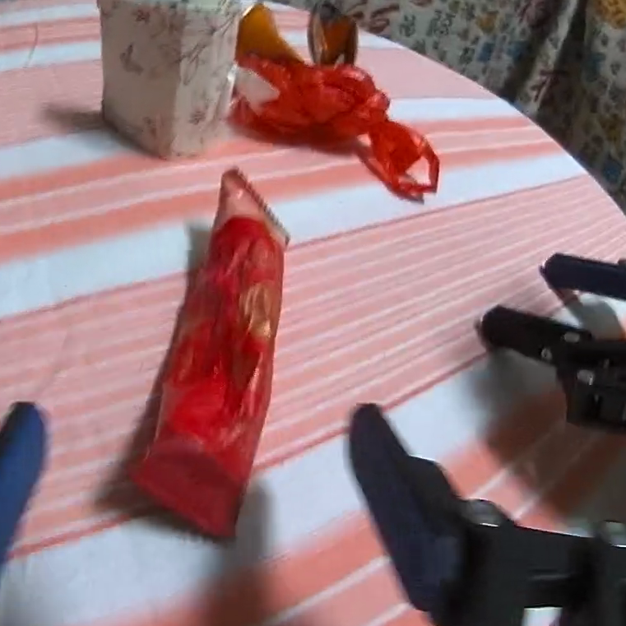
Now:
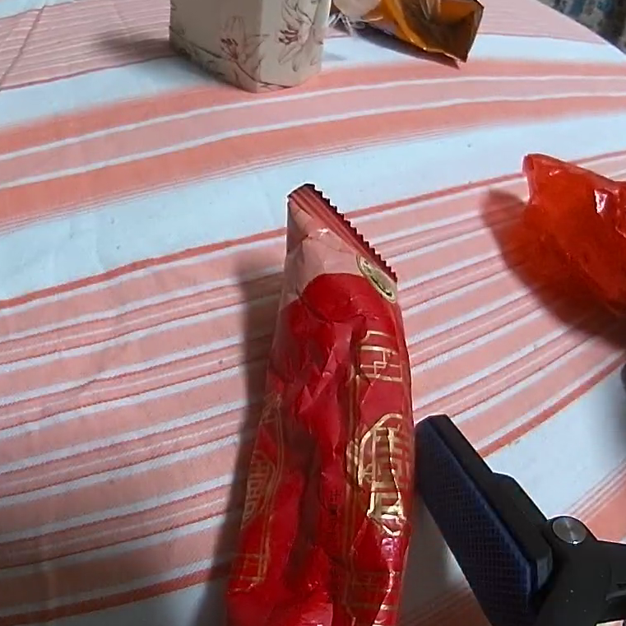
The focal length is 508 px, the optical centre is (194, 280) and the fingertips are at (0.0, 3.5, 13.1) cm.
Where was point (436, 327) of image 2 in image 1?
[305, 341]
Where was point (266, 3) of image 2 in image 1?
[180, 93]
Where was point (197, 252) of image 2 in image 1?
[124, 290]
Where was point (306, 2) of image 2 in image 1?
[212, 90]
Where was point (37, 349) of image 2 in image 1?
[8, 359]
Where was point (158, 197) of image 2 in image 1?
[94, 246]
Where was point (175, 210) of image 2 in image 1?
[107, 257]
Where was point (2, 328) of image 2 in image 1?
out of view
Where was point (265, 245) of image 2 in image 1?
[174, 285]
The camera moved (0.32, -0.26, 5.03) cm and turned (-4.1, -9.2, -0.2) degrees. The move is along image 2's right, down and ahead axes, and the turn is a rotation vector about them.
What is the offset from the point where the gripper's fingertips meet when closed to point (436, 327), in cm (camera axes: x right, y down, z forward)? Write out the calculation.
Match in image 1: (305, 341)
Lens distortion: too large to triangulate
Estimated depth ≈ 12.7 cm
Right of the camera ≈ 6.6 cm
Down from the camera ≈ 1.3 cm
From the fingertips = (right, down, depth) - fingertips = (6.6, 1.3, 12.7) - (0.0, 3.5, 13.1) = (6.6, -2.2, -0.4) cm
Is that point where the fingertips would close? no
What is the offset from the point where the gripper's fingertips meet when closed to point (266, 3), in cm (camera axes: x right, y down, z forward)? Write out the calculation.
Match in image 1: (180, 93)
Lens distortion: too large to triangulate
Estimated depth ≈ 15.7 cm
Right of the camera ≈ 2.5 cm
Down from the camera ≈ -9.7 cm
From the fingertips = (right, down, depth) - fingertips = (2.5, -9.7, 15.7) - (0.0, 3.5, 13.1) = (2.5, -13.2, 2.6) cm
Is that point where the fingertips would close? no
